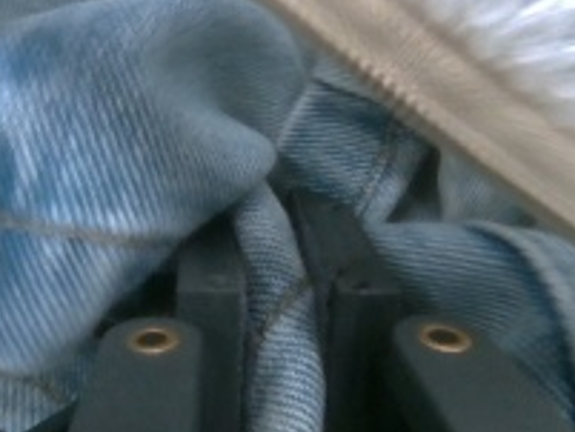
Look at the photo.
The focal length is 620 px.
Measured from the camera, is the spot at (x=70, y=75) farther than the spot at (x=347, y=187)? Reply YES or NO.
NO
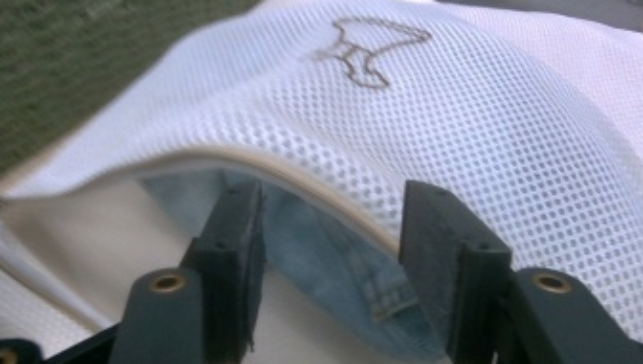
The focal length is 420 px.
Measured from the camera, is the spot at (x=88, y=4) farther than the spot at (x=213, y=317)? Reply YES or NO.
YES
